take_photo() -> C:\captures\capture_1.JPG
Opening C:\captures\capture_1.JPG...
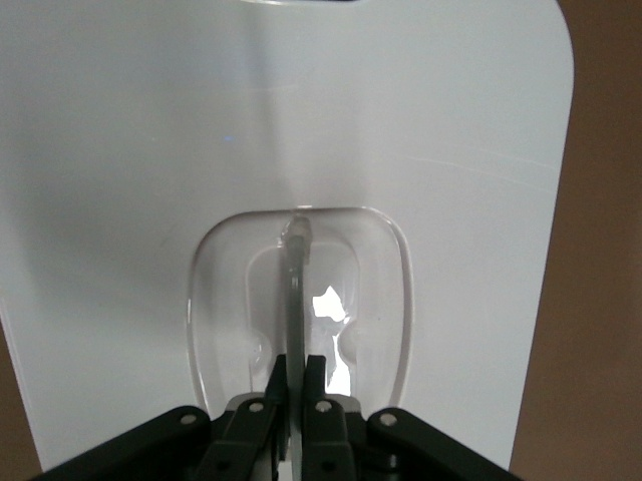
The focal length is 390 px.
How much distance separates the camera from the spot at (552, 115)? Roughly 17.2 cm from the viewpoint.
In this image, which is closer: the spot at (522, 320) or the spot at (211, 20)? The spot at (211, 20) is closest.
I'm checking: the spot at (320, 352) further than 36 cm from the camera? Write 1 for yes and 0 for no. 0
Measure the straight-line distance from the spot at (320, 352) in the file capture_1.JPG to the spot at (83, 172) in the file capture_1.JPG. approx 12.2 cm
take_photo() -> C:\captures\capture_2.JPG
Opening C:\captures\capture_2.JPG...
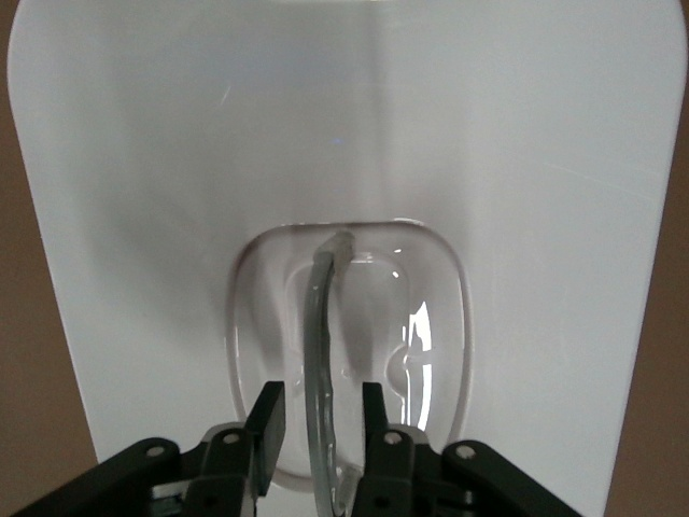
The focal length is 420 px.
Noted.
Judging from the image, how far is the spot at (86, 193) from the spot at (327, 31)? They're about 11.8 cm apart.
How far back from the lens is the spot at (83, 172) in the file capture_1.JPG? Close to 15.5 cm.
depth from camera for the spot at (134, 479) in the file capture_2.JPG About 10.0 cm from the camera.
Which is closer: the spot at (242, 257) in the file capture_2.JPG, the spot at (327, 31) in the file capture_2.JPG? The spot at (327, 31) in the file capture_2.JPG is closest.
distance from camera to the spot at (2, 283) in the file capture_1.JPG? The spot at (2, 283) in the file capture_1.JPG sits about 16.2 cm away.
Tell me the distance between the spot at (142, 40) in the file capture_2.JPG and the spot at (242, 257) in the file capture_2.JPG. roughly 9.0 cm
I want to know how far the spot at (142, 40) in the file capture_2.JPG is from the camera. Looks like 15.3 cm.
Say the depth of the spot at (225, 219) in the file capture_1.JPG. The camera is 15.2 cm from the spot at (225, 219) in the file capture_1.JPG.
